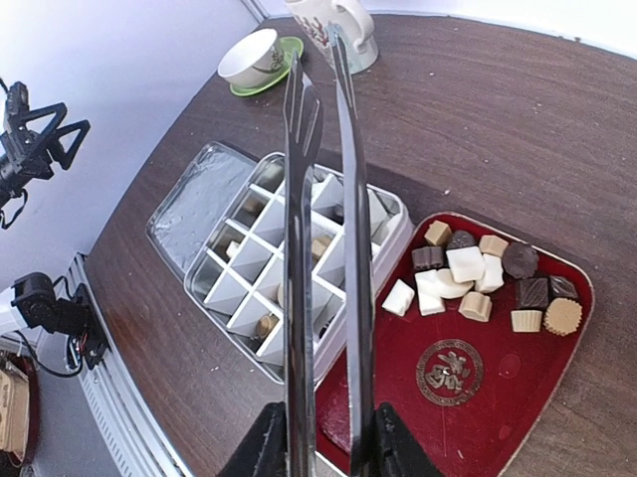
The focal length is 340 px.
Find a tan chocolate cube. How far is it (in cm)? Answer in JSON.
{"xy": [439, 233], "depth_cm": 27.4}
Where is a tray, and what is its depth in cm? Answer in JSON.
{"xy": [472, 437], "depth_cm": 21.4}
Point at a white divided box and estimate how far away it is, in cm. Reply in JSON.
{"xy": [233, 285], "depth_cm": 33.6}
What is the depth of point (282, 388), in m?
0.306
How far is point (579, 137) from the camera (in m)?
0.265
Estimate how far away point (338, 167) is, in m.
0.386
